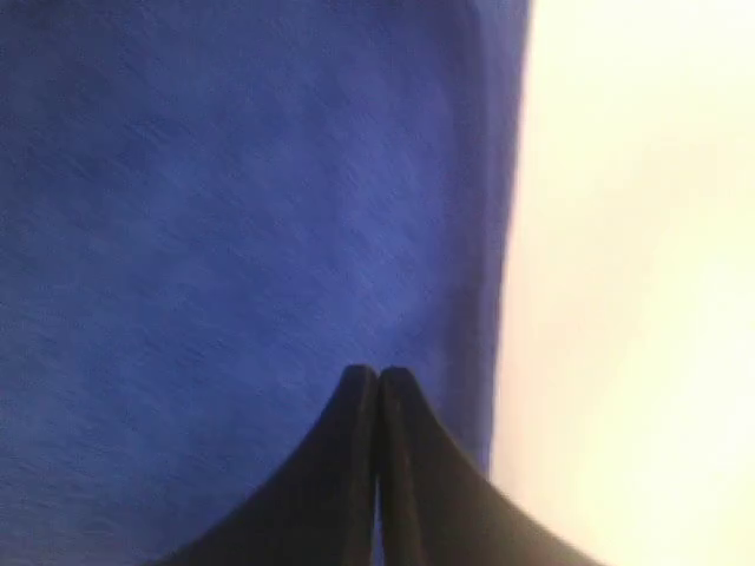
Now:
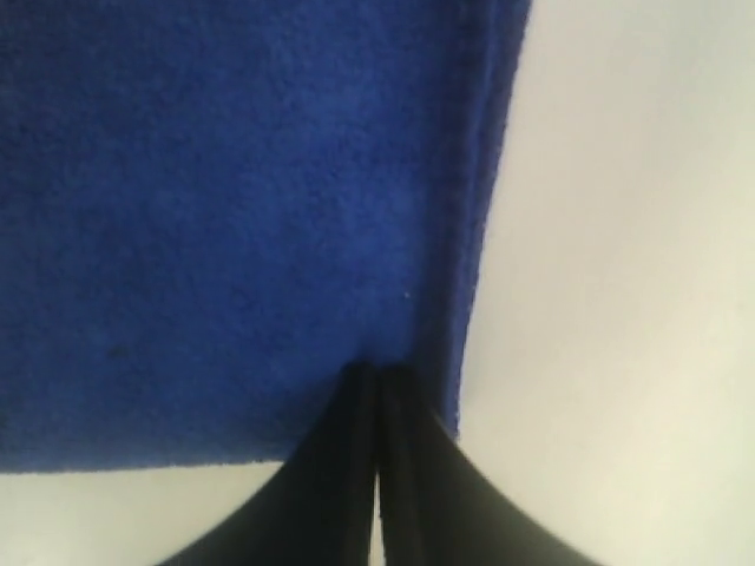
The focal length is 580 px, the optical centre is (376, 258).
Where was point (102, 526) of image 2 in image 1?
out of view
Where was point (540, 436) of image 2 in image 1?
out of view
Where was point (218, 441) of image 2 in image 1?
out of view
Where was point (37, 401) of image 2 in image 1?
out of view
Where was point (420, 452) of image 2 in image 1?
on the gripper
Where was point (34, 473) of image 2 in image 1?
out of view
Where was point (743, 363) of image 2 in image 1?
out of view
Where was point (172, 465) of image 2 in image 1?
out of view
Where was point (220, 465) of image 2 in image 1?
out of view
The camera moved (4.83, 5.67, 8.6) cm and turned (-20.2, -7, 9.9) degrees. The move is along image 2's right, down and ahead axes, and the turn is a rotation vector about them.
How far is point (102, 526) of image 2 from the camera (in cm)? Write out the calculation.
Same point in image 1: out of view, so can't triangulate
Depth ≈ 13.0 cm
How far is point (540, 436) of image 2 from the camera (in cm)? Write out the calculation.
Same point in image 1: out of view, so can't triangulate
Depth ≈ 13.4 cm
